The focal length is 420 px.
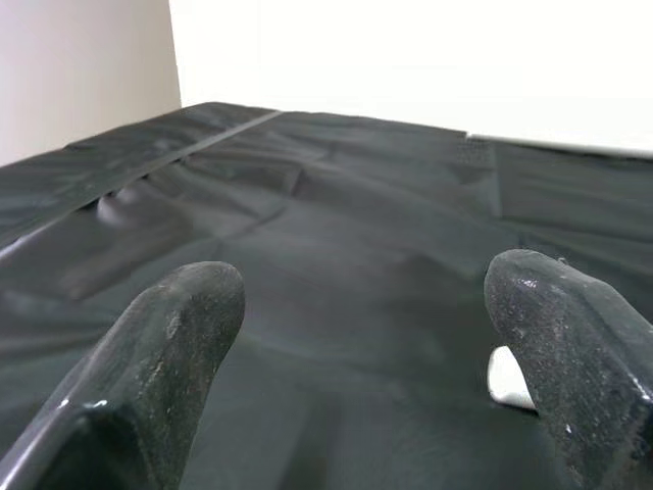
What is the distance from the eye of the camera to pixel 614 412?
0.061 meters

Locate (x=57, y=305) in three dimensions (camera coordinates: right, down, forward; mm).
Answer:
(-140, 31, 213)

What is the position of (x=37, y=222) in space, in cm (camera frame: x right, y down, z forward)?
(-21.1, -1.6, 29.9)

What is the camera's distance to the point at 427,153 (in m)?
0.569

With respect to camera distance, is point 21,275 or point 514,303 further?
point 21,275

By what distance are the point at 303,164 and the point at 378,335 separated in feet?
0.985

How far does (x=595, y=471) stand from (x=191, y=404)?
67 mm

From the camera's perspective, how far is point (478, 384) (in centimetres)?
19.3

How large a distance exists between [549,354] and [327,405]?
4.53 inches

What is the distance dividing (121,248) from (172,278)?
0.215 meters

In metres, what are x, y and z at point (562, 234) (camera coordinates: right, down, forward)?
(0.206, -0.009, 0.369)

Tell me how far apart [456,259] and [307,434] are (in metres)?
0.187

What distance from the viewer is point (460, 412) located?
17.7 cm

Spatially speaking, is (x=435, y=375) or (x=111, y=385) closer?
(x=111, y=385)

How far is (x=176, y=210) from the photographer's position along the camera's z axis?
33.0 cm

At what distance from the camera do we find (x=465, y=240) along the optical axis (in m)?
0.337

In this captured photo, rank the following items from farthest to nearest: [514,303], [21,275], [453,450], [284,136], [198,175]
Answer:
[284,136]
[198,175]
[21,275]
[453,450]
[514,303]

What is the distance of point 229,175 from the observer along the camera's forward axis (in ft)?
1.391

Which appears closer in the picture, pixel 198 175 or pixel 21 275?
pixel 21 275

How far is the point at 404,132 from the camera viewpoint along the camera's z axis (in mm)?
671

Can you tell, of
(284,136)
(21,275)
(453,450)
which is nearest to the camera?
(453,450)

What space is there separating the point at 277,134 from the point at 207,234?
14.06 inches

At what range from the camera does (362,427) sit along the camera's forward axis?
16.6 centimetres
